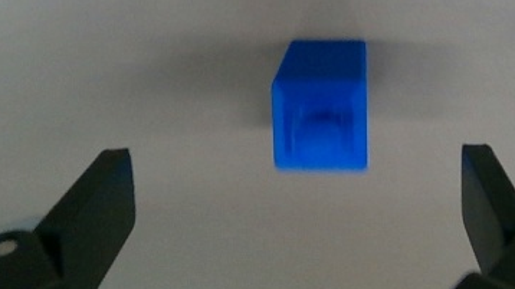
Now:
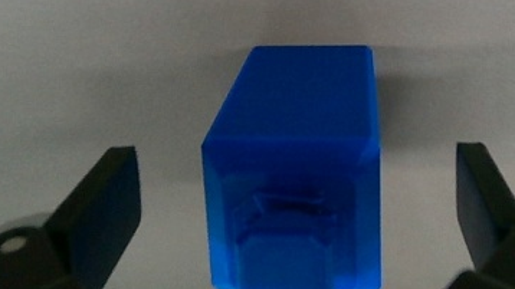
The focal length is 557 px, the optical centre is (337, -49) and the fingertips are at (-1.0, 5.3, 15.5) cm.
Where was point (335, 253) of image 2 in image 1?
[343, 140]
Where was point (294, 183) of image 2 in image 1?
[320, 109]
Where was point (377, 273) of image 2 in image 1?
[365, 160]
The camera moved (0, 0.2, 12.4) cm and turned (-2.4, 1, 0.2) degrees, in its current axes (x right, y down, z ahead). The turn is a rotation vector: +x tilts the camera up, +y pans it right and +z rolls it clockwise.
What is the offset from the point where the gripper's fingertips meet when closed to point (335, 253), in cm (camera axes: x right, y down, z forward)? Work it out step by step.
Same point in image 1: (343, 140)
Lens distortion: small
With the camera's turn undone = (343, 140) rotated by (2.4, -1, -0.2) degrees = (334, 114)
Disparity in y = 114 - 253 = -139 px
Pixels from centre = 114 - (-49) = 163 px
Depth = (focal length · move down - pixels from centre · move ahead) / disparity = (557 · 0.2 - 163 · 12.4) / (-139) = (111.4 - 2021.2) / (-139) = -1909.8 / (-139) = 13.7 cm
Right of the camera = (x - centre x) · depth / focal length = (335 - 337) · 13.7 / 557 = 0.0 cm
Down from the camera = (y - centre y) · depth / focal length = (253 - (-49)) · 13.7 / 557 = 7.4 cm
Offset = (right, down, depth) - fingertips = (0.0, 7.4, 13.7) - (-1.0, 5.3, 15.5) = (1.0, 2.1, -1.8) cm
Between the fingers? no
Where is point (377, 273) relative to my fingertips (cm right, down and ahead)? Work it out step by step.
Same point in image 1: (365, 160)
Lens distortion: small
With the camera's turn undone = (365, 160) rotated by (2.4, -1, -0.2) degrees = (356, 134)
Disparity in y = 134 - 273 = -139 px
Pixels from centre = 134 - (-49) = 183 px
Depth = (focal length · move down - pixels from centre · move ahead) / disparity = (557 · 0.2 - 183 · 12.4) / (-139) = (111.4 - 2269.2) / (-139) = -2157.8 / (-139) = 15.5 cm
Right of the camera = (x - centre x) · depth / focal length = (377 - 337) · 15.5 / 557 = 1.1 cm
Down from the camera = (y - centre y) · depth / focal length = (273 - (-49)) · 15.5 / 557 = 9.0 cm
Offset = (right, down, depth) - fingertips = (1.1, 9.0, 15.5) - (-1.0, 5.3, 15.5) = (2.1, 3.7, 0.0) cm
Between the fingers? no
